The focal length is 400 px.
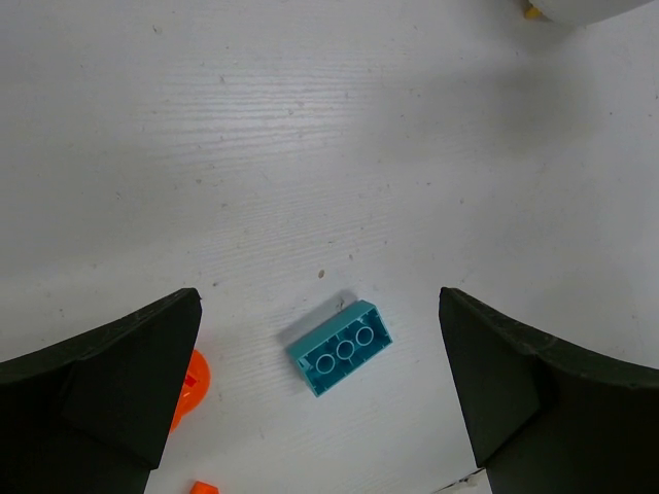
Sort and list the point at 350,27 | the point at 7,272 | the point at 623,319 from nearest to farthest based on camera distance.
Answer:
the point at 7,272 < the point at 350,27 < the point at 623,319

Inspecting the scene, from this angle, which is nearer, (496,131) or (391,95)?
(391,95)

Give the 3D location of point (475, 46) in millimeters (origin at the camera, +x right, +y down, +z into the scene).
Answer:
(110, -159, 307)

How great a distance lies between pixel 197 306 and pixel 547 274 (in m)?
0.326

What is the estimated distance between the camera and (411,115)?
0.290 m

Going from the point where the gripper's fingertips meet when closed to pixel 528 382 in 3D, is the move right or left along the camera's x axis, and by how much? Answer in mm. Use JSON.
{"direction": "right", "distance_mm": 46}

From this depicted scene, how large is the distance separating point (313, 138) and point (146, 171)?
103 mm

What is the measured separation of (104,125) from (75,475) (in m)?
0.189

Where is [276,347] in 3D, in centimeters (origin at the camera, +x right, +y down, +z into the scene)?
(-3.7, 6.3, 26.7)

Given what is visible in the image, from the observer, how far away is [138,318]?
0.110 metres

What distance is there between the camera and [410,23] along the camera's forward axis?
28.3 cm

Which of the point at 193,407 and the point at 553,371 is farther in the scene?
the point at 193,407

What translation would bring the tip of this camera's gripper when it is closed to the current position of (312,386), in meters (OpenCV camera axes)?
(-0.007, 0.069, 0.106)

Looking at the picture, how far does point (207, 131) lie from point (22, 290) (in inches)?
5.12

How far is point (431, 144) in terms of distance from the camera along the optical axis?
0.300m

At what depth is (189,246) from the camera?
23.8 cm

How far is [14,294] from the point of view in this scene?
0.206 metres

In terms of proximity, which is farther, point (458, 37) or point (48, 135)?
point (458, 37)

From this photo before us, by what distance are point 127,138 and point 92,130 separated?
0.017 metres

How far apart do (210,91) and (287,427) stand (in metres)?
0.222

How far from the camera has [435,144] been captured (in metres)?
0.301

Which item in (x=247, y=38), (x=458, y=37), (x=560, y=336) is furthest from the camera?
(x=560, y=336)

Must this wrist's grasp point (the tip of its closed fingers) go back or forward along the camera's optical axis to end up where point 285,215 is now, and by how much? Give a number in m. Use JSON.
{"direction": "forward", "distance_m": 0.111}

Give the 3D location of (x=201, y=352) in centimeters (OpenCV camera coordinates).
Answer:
(-8.1, 6.1, 24.8)

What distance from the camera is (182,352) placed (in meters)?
0.134

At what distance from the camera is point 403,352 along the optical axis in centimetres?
30.8

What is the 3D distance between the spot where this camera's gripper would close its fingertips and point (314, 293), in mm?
125
